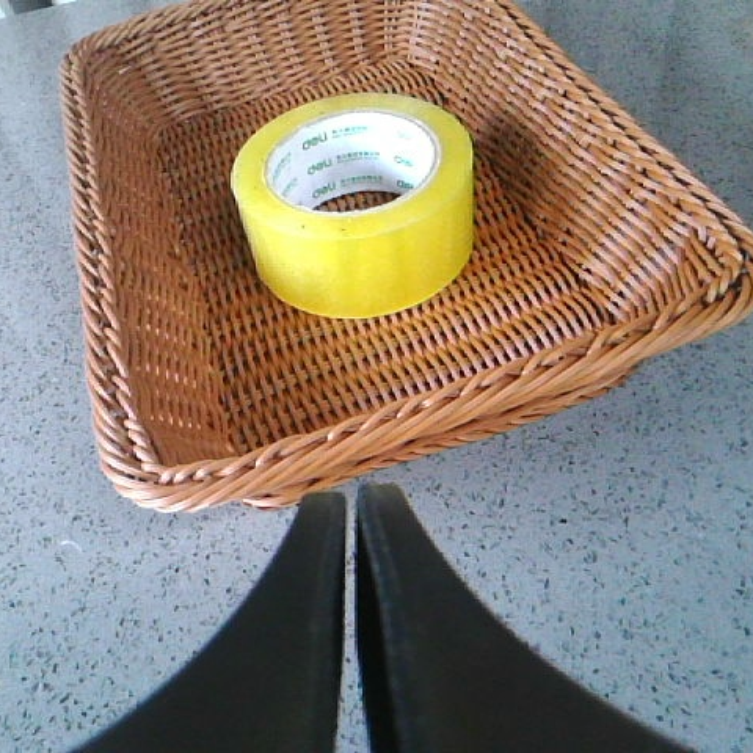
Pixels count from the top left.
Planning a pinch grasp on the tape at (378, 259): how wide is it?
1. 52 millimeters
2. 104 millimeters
2.
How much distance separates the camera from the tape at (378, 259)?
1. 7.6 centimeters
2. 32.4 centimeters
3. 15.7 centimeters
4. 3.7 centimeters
2.
